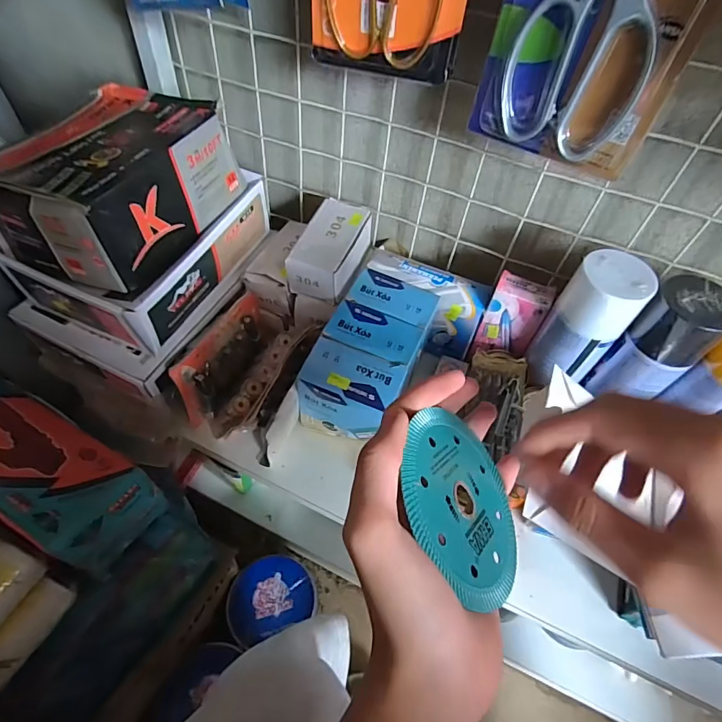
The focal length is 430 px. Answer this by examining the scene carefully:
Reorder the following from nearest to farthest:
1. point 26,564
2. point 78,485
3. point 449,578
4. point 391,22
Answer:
point 449,578 < point 391,22 < point 26,564 < point 78,485

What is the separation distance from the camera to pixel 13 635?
14.50 inches

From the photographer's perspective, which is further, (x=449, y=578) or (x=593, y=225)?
(x=593, y=225)

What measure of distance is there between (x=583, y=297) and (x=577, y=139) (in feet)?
0.42

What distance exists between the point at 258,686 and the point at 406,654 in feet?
0.46

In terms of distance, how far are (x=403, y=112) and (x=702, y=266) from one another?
339 millimetres

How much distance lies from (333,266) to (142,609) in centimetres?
40.8

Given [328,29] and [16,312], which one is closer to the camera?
[328,29]

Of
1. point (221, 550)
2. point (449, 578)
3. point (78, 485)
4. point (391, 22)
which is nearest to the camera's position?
point (449, 578)

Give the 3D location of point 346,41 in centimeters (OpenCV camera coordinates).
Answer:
(-1.2, -25.3, 34.4)

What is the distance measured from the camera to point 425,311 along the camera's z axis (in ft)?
1.51

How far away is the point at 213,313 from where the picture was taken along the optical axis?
18.96 inches

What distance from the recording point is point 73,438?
439 mm

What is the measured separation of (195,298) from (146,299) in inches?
2.72

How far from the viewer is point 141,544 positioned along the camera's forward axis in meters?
0.45

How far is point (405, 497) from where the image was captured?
0.20 metres

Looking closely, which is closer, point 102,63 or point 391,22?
point 391,22

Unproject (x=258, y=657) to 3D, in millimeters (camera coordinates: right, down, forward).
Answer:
(-66, 190, 279)

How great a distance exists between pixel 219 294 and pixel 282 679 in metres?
0.36

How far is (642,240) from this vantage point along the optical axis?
437 mm

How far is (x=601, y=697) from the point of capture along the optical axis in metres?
0.61

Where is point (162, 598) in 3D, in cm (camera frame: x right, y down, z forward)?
(-21.4, 25.6, 46.7)

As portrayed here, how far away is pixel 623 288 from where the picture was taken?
0.36 m
